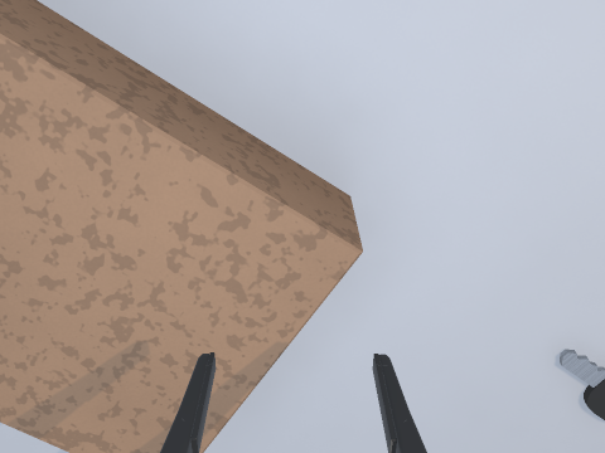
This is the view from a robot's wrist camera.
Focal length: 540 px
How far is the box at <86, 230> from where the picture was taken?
136 mm
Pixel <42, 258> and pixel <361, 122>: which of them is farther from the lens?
pixel <361, 122>
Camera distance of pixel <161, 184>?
131 mm
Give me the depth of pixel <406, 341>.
200 mm
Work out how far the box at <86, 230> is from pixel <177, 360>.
45 mm
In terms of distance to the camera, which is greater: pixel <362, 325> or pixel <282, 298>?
pixel <362, 325>
